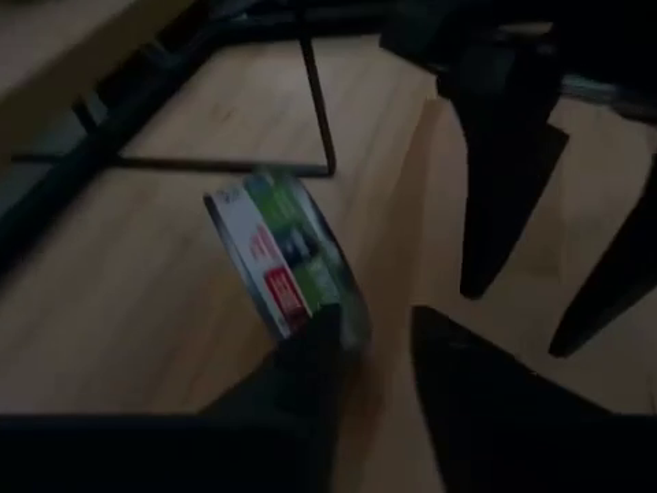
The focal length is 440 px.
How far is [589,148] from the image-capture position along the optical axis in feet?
0.82

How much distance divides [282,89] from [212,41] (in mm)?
138

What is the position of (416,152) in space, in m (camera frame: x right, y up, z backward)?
(0.057, 0.060, -0.285)

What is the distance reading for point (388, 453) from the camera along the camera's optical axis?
0.17 m

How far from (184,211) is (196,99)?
0.16 metres

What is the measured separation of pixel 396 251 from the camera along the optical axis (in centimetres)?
23.4

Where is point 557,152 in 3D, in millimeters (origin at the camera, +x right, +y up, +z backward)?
(90, 37, -170)

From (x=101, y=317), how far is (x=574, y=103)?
318 mm

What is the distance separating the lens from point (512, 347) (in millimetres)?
184

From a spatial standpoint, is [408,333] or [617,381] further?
[408,333]

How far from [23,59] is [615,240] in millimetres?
168

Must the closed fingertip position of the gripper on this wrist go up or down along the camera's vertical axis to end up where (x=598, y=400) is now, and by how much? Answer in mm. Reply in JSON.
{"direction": "down", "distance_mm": 38}

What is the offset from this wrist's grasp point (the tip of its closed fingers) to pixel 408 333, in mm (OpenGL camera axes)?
(23, -19, -91)

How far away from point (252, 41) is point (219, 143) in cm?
18.1

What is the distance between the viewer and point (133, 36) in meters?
0.14

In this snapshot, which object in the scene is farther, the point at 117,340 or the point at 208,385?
the point at 117,340

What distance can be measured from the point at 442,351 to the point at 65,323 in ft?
0.81

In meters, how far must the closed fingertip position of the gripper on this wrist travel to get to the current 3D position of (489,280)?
0.07

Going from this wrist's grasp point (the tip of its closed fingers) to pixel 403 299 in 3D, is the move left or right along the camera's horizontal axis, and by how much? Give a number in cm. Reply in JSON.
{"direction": "right", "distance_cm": 2.2}

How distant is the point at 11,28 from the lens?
0.14m

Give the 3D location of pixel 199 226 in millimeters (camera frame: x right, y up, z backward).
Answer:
(-83, 13, -287)

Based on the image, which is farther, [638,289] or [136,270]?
[136,270]

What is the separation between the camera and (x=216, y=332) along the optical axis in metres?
0.23

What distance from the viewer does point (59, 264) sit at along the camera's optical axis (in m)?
0.29

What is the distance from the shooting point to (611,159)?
0.24 metres

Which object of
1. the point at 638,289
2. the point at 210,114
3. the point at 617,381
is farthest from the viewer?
the point at 210,114

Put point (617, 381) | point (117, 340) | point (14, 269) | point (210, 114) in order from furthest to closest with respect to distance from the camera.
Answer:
point (210, 114) > point (14, 269) > point (117, 340) > point (617, 381)
